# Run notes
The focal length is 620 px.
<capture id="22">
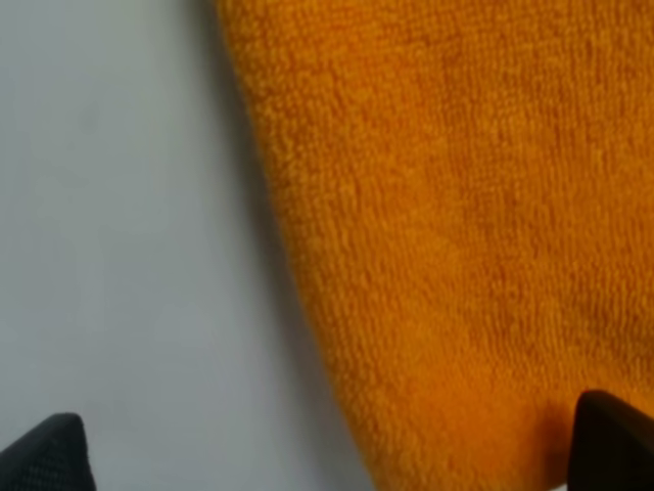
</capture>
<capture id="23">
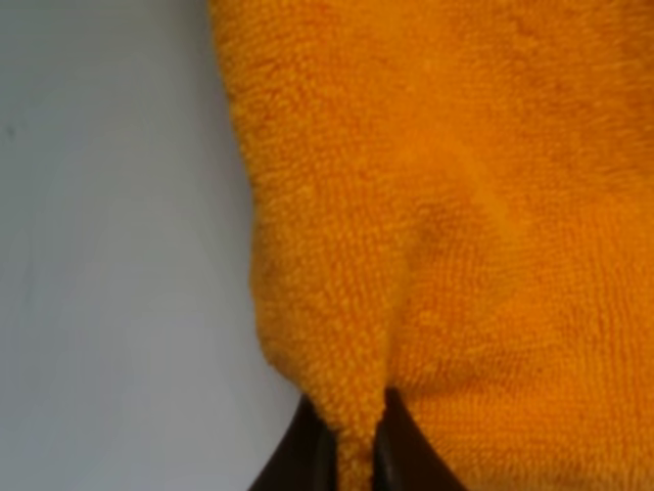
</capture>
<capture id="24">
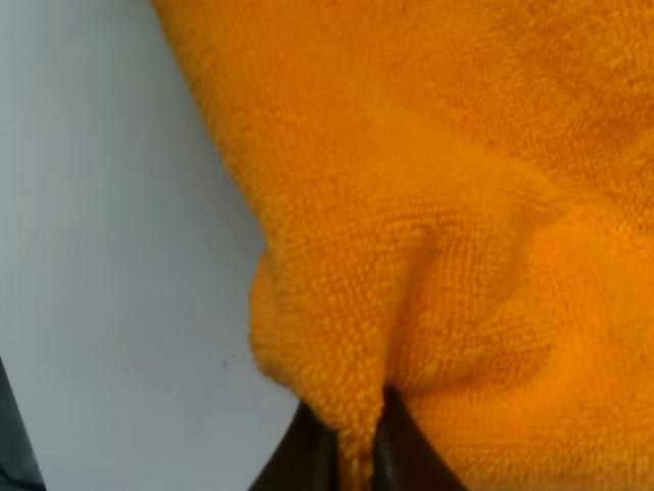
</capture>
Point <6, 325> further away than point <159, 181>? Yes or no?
yes
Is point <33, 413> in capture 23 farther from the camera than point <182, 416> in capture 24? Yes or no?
no
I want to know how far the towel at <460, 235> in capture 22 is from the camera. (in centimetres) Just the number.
11.5
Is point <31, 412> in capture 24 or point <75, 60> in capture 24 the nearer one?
point <75, 60> in capture 24
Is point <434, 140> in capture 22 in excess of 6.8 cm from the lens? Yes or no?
yes
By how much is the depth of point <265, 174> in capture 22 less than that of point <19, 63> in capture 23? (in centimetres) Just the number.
3.3
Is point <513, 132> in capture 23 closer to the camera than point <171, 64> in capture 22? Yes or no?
no
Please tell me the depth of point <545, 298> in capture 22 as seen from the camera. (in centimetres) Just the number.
12.0
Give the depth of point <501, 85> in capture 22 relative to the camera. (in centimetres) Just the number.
10.7
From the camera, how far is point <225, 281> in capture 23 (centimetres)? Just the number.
14.4
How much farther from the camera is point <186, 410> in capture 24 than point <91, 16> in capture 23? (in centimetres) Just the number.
5.9
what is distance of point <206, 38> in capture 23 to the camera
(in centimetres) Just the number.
13.3
